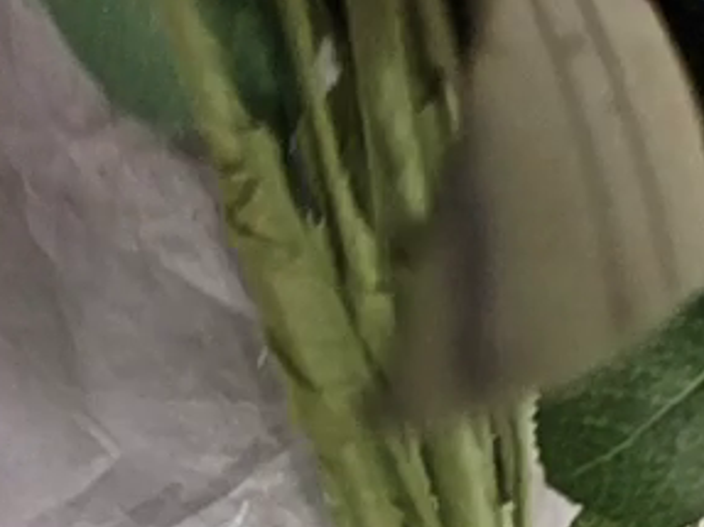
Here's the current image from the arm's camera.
camera-to-pixel x=678, y=439 distance: 11.2 cm
pixel x=57, y=417 depth estimate: 10.9 cm
pixel x=263, y=486 depth (from camera): 13.0 cm
pixel x=575, y=449 camera depth: 12.0 cm
